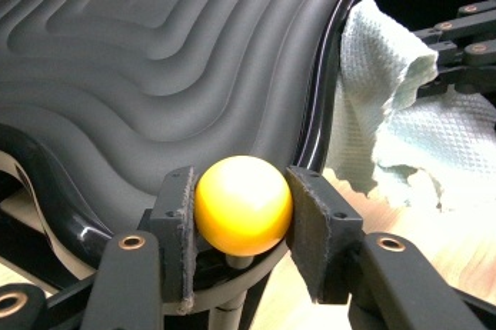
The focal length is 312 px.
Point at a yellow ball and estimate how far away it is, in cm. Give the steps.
Location: (242, 206)
Edge pixels: (243, 156), (243, 256)
Apparent size = 256 − 156 = 100 px
Actual size ≈ 3.0 cm
Distance from the camera = focal length × actual size ÷ apparent size = 312 × 3.0 ÷ 100 = 9.4 cm
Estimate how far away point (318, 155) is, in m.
0.136
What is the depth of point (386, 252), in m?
0.065
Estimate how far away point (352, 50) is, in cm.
15.6
